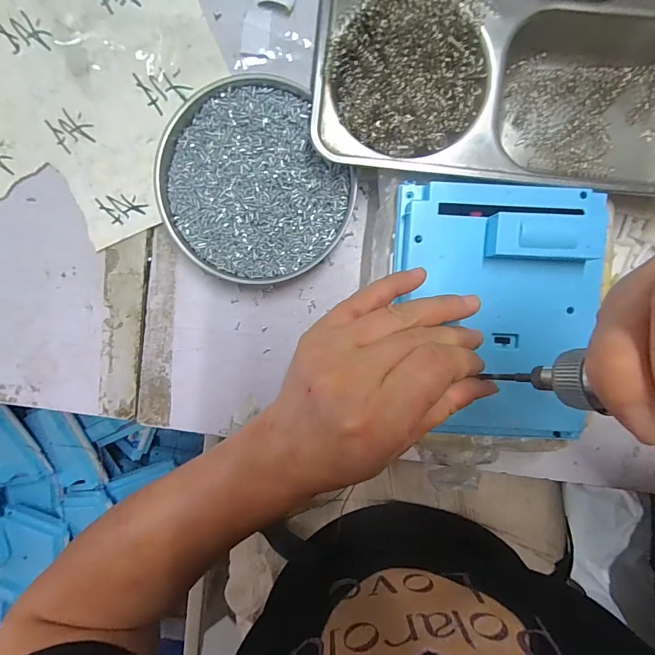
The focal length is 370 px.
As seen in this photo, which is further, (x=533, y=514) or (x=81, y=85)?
(x=533, y=514)

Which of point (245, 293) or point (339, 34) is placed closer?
point (339, 34)

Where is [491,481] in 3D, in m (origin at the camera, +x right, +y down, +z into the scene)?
(0.166, 0.156, 0.377)

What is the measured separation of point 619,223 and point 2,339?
0.486 m

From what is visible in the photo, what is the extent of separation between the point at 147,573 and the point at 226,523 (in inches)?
2.49

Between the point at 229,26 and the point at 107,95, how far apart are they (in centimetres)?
10.1

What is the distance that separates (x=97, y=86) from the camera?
0.881 feet

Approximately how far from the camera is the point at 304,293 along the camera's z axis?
29.0cm

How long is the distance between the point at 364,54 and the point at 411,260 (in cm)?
13.2

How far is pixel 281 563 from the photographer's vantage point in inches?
14.40

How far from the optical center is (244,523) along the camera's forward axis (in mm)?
216

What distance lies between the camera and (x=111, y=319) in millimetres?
290

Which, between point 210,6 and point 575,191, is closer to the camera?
point 575,191

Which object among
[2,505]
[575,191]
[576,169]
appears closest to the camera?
[575,191]

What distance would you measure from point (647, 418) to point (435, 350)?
0.265 ft

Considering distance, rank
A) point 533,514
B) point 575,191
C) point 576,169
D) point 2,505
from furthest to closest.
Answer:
point 2,505 → point 533,514 → point 576,169 → point 575,191

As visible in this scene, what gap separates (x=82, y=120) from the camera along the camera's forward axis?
27.3 cm

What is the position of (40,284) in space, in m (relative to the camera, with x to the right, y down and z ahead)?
(-0.223, -0.034, 0.289)

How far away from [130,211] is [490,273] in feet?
0.849

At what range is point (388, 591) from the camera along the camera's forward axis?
224 millimetres

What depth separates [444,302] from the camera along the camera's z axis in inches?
7.83

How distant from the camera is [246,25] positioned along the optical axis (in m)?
0.268

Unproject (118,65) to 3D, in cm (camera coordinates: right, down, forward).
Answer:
(-14.9, -18.7, 26.6)
